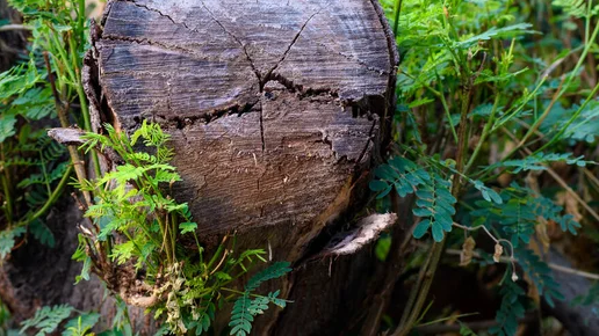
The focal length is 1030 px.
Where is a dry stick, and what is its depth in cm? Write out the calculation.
Pixel: (64, 122)
Edge pixels: (43, 51), (87, 199)
Size in pixels = √((87 − 43)² + (199 − 51)²) = 154 px
True size ≈ 8.5 cm
Distance from the camera = focal length × true size / size in pixels = 1030 × 8.5 / 154 = 56.9 cm
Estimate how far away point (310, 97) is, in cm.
51.5
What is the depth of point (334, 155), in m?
0.51
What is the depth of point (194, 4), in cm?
52.4
